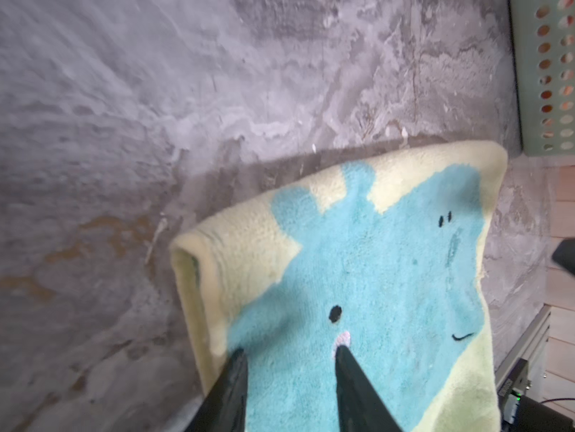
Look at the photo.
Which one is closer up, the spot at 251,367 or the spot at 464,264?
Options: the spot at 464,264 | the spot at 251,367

the spot at 251,367

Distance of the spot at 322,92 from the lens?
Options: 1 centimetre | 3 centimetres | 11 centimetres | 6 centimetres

11 centimetres

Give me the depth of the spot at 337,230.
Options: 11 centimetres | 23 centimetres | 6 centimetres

11 centimetres

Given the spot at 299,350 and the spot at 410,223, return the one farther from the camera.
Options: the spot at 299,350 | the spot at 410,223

the spot at 410,223

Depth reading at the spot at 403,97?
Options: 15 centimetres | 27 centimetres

15 centimetres

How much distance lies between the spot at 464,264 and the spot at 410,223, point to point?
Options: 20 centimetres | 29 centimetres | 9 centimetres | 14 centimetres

9 centimetres

